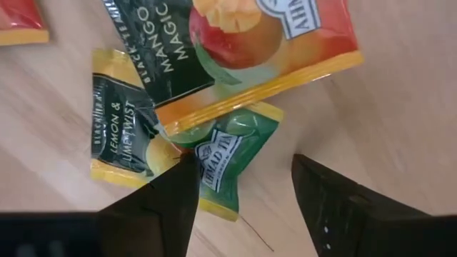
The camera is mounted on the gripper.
### In this frame rotated by 180 degrees, is the orange mango sachet at x=249, y=49 to the right or left of the yellow lemon-and-lime sachet at x=117, y=135?
left

### With the camera looking straight north, which compass direction, east or west, leads from the green-and-yellow sachet at x=228, y=158 toward the yellow lemon-and-lime sachet at x=117, y=135?
west

